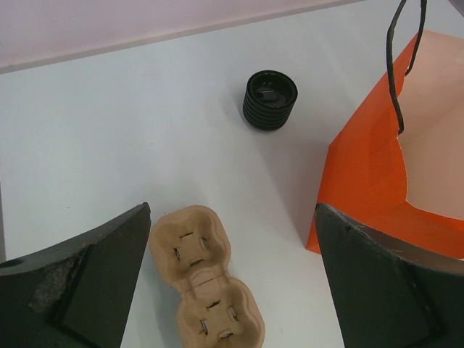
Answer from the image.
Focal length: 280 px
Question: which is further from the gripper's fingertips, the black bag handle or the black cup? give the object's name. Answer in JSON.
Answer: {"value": "black cup"}

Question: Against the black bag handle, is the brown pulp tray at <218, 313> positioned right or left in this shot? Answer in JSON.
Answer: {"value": "left"}

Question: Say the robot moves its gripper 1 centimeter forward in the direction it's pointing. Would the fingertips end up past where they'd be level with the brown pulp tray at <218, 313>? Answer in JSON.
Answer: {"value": false}

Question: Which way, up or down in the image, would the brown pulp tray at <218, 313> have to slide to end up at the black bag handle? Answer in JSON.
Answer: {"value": "up"}

